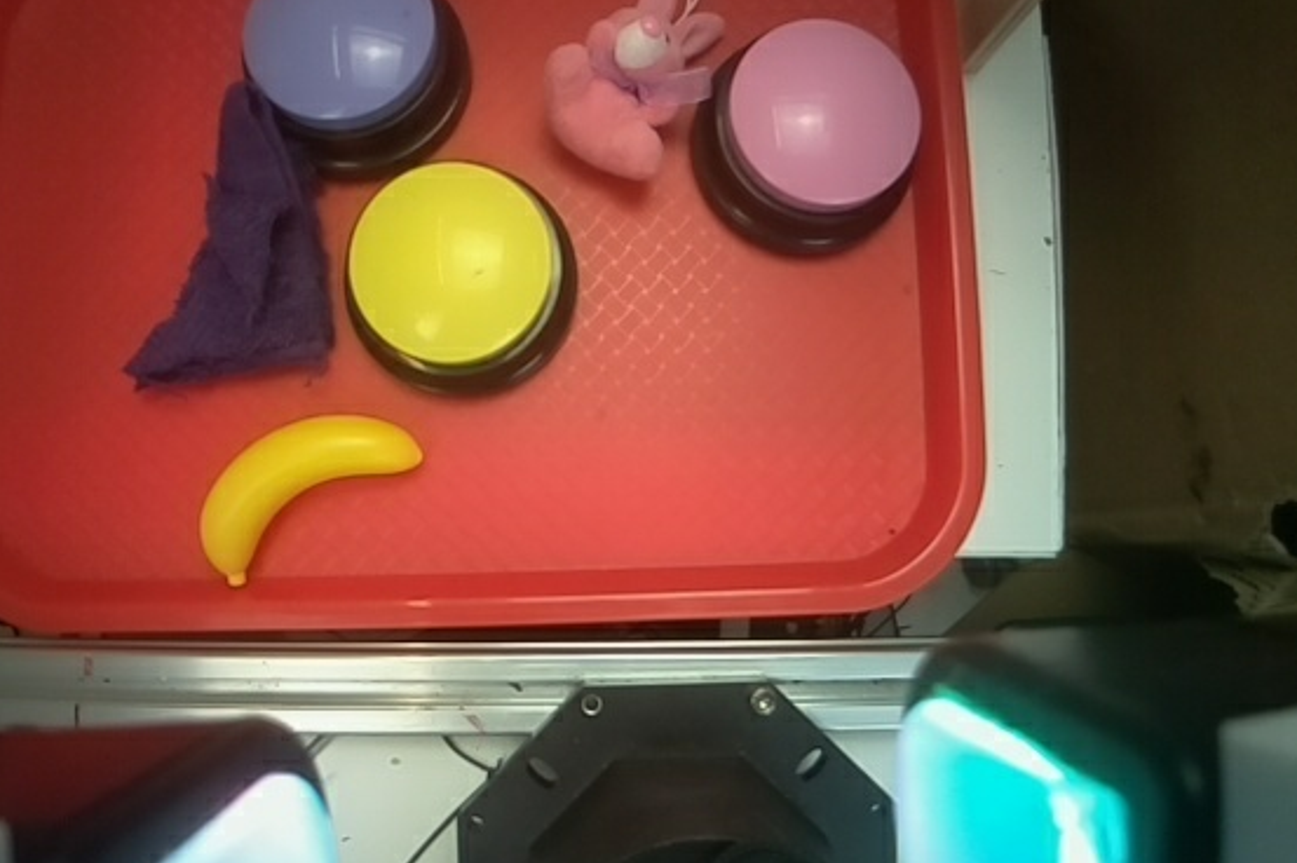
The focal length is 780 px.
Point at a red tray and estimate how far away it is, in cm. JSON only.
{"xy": [730, 479], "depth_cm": 30.1}
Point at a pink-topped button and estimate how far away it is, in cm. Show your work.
Location: (810, 127)
Opposite edges: (751, 45), (892, 186)
Apparent span = sqrt((892 - 751)^2 + (186 - 45)^2) = 199 px
Actual span: about 7.2 cm
Depth = focal length * actual span / apparent span = 780 * 7.2 / 199 = 28.2 cm
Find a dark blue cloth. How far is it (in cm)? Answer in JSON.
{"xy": [238, 256], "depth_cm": 26.9}
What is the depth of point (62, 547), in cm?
28.9
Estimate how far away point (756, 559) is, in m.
0.30
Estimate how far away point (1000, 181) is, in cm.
30.8
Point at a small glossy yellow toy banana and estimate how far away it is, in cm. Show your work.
Location: (301, 484)
Opposite edges: (203, 544), (383, 422)
Apparent span = sqrt((383 - 203)^2 + (544 - 422)^2) = 217 px
Actual span: about 7.9 cm
Depth = focal length * actual span / apparent span = 780 * 7.9 / 217 = 28.4 cm
